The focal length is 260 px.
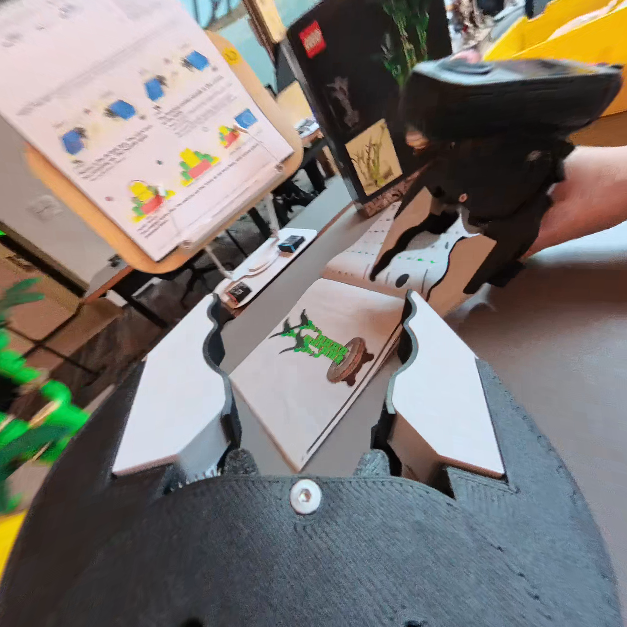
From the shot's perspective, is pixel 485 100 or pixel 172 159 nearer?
pixel 485 100

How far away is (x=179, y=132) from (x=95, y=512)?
0.480m

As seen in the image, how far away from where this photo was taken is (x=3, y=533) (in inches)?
8.69

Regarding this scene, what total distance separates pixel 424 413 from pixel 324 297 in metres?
0.293

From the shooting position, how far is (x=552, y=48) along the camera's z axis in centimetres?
30.4

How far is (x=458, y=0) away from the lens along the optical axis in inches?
25.20

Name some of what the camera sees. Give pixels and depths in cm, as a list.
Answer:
- white tray (268,264): 52.7 cm
- wooden easel (287,145): 43.8 cm
- black set box (353,102): 36.4 cm
- open instruction booklet (315,366): 28.9 cm

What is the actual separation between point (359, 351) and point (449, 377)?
193mm

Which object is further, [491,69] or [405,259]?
[405,259]

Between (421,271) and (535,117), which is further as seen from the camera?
(421,271)

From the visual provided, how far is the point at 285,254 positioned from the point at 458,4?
0.766 metres

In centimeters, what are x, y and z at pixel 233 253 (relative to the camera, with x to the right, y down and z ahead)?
(-92.5, -69.3, 305.9)

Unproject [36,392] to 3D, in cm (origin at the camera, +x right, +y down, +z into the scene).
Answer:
(-344.3, 97.5, 326.5)

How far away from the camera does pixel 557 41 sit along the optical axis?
0.298 metres

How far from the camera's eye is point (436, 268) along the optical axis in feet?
0.955

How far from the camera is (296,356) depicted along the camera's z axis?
1.035 feet

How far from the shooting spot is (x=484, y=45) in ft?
2.316

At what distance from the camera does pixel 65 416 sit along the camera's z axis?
0.168 meters
